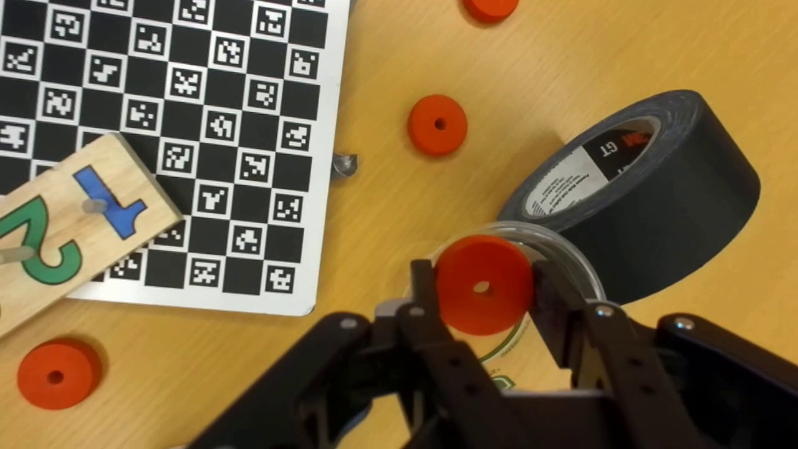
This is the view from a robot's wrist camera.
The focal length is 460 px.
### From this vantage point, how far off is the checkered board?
Maybe 24.5 cm.

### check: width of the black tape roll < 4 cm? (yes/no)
no

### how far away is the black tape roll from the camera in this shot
The camera is 19.0 cm from the black tape roll.

